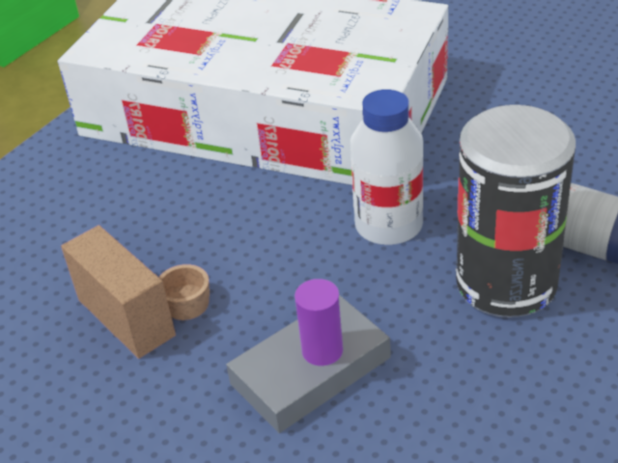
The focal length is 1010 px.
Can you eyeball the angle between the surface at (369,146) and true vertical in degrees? 28 deg
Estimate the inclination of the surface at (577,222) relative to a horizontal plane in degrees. 55 deg
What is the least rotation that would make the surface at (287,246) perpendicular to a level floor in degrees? 90 deg
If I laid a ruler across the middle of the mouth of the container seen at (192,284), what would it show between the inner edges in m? 0.028 metres
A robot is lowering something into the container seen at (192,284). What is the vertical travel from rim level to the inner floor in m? 0.015 metres
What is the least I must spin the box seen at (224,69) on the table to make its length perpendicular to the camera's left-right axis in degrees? 65 deg
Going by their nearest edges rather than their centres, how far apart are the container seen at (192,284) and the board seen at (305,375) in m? 0.058 metres
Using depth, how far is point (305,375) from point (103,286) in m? 0.132 metres
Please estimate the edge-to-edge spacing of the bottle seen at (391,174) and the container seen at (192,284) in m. 0.112 metres
